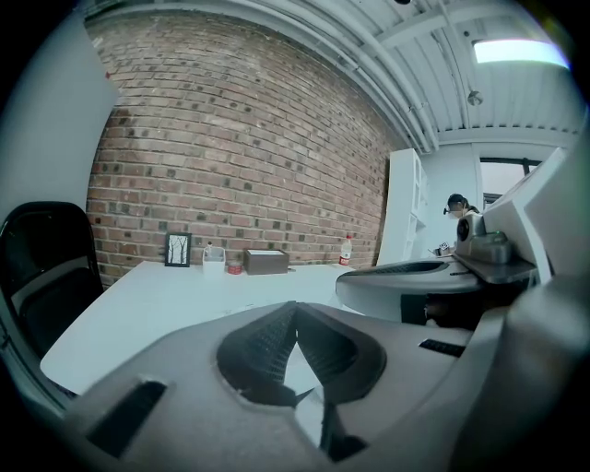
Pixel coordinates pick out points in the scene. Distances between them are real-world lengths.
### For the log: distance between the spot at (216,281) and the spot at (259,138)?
702 millimeters

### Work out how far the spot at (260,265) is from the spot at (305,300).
255 millimeters

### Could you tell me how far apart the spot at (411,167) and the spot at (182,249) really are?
1800 millimeters

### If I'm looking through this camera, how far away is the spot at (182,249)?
515 millimeters

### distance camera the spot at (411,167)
1007 millimeters

